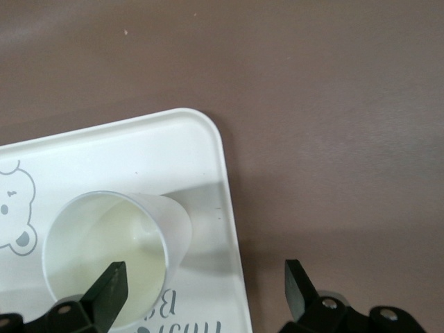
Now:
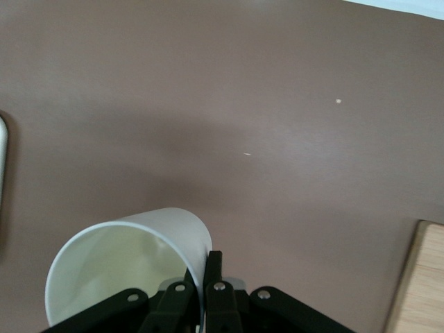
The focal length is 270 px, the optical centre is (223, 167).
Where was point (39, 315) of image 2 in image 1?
out of view
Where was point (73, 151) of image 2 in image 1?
[327, 128]
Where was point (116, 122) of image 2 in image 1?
[383, 57]
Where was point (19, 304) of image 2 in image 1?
out of view
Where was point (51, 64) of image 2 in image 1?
[250, 16]
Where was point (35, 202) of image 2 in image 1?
[288, 232]
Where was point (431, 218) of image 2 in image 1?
out of view
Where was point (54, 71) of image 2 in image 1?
[258, 24]
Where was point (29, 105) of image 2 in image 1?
[235, 87]
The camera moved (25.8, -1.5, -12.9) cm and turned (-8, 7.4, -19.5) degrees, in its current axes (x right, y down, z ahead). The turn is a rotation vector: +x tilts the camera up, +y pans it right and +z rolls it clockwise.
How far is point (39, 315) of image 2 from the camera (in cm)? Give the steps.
In image 1: out of view, so can't triangulate
Depth by eye ≈ 36.8 cm
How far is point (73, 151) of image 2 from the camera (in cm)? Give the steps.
In image 1: (327, 128)
Lens distortion: small
Corrected for the turn = (327, 128) rotated by (8, -7.4, 19.5) degrees = (304, 123)
Disparity in x = 304 - 73 = 231 px
Pixels from centre = 304 - 223 = 81 px
Depth = (focal length * move right - pixels from centre * move ahead) / disparity = (270 * 25.8 - 81 * (-12.9)) / 231 = (6966 - (-1044.9)) / 231 = 8010.9 / 231 = 34.7 cm
